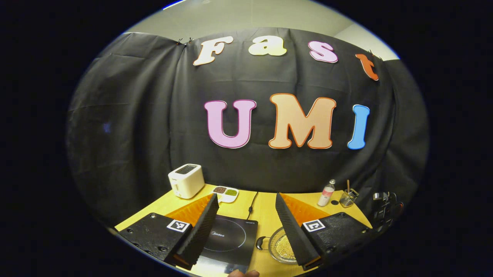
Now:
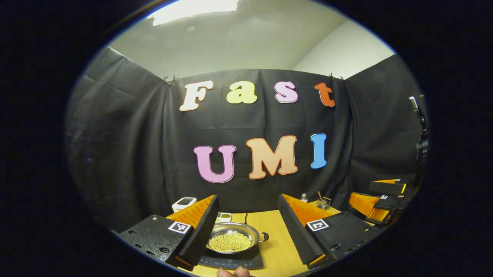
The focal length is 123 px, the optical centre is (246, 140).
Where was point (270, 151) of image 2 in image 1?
[301, 112]
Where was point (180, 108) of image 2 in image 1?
[194, 63]
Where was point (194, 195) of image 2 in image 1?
[200, 161]
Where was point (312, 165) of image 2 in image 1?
[349, 144]
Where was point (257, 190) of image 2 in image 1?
[276, 163]
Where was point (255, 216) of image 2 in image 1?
[266, 198]
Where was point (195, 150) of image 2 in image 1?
[207, 105]
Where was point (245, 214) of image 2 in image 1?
[255, 194]
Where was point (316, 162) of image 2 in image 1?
[354, 140]
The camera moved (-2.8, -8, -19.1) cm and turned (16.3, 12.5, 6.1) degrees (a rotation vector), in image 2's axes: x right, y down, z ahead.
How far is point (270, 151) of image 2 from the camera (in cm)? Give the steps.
Match in image 1: (301, 112)
Lens distortion: too large to triangulate
Depth by eye: about 81.2 cm
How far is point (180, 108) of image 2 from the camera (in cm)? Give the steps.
Match in image 1: (194, 63)
Lens distortion: too large to triangulate
Depth by eye: about 91.4 cm
